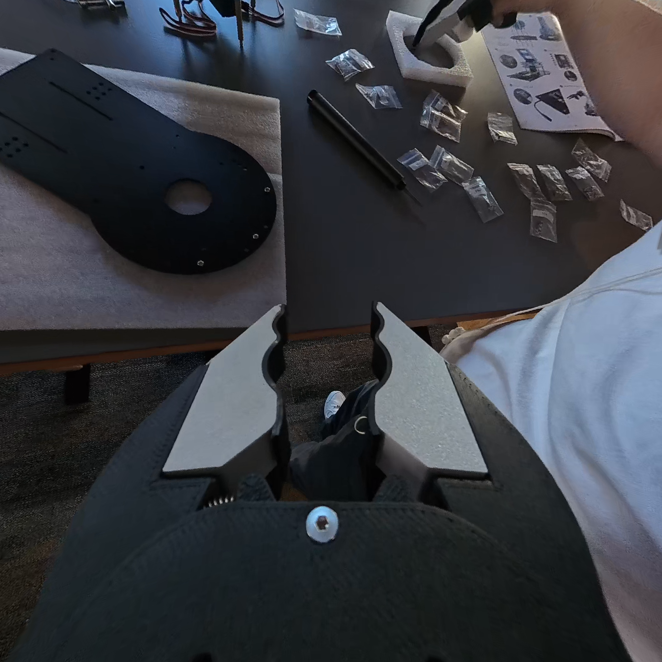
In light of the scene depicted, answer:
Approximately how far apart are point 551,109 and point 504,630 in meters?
0.680

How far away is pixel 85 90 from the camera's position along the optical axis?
270 mm

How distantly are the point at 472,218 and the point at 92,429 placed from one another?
1.387 metres

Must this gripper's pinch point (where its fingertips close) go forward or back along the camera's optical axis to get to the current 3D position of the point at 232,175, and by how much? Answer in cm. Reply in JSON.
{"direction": "forward", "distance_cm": 12.4}

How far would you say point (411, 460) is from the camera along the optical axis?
6.5cm

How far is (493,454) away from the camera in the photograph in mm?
65

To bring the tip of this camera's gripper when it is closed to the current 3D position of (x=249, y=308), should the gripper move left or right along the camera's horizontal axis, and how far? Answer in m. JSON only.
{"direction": "left", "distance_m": 0.073}

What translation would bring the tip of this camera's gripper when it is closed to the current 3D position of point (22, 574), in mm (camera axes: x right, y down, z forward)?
(-1000, 804, 748)

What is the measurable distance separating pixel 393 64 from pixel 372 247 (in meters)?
0.318

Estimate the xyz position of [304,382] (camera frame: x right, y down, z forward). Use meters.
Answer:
(-0.123, 0.238, 1.290)

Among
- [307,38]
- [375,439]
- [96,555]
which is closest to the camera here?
[96,555]

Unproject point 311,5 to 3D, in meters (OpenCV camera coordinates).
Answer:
(-0.028, -0.470, 0.401)

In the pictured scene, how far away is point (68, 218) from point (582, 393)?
0.425 m

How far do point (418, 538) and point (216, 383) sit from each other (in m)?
0.066

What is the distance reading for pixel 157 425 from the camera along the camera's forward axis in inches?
2.87

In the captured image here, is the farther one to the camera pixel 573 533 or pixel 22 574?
pixel 22 574

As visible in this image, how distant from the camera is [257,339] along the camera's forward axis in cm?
10.5

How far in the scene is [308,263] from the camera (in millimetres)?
281

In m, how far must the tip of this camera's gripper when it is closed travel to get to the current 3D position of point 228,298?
0.133

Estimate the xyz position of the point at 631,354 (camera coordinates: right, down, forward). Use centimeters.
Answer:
(20.2, 1.6, 18.7)

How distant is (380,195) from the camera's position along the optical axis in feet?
1.078

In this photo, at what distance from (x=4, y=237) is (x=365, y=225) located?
0.314m

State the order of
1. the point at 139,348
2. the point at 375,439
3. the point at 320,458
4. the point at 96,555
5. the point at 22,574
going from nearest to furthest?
the point at 96,555 < the point at 375,439 < the point at 139,348 < the point at 320,458 < the point at 22,574

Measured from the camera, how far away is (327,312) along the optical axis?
27.0 centimetres

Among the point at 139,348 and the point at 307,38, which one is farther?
the point at 307,38

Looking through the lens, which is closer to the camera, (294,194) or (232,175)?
(232,175)

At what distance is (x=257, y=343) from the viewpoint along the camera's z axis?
0.339 ft
